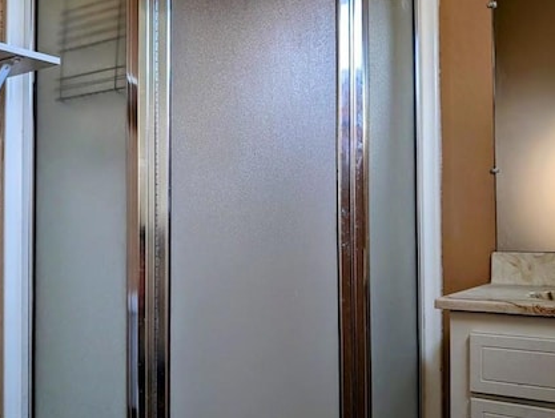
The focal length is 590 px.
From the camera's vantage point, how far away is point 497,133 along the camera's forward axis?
1923mm

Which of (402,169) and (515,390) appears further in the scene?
(402,169)

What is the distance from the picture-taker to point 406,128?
1906mm

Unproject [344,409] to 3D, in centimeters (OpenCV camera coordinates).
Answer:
(18, 53, 157)

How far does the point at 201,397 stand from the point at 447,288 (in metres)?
0.92

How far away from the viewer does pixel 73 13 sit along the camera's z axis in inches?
64.7

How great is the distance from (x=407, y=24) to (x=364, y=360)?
1078mm

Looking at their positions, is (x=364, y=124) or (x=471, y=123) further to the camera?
(x=471, y=123)

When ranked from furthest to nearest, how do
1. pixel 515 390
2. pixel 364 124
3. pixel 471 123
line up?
pixel 471 123 > pixel 364 124 > pixel 515 390

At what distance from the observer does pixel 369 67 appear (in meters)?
1.69

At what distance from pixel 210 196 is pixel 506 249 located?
985 mm

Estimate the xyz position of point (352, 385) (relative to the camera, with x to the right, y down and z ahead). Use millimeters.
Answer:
(200, 472, 1583)

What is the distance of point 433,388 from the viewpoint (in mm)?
1929

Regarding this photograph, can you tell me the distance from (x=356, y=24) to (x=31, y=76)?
930mm

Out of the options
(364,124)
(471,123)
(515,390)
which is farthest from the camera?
(471,123)

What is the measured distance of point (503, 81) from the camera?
6.35 feet

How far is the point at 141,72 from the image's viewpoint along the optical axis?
1479 millimetres

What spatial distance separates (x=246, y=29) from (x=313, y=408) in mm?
1008

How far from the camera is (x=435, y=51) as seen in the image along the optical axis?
1996 mm

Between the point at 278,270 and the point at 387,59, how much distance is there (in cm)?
74

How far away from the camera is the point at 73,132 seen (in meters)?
1.63

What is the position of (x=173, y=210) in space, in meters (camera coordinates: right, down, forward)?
(-0.26, 0.01, 1.49)
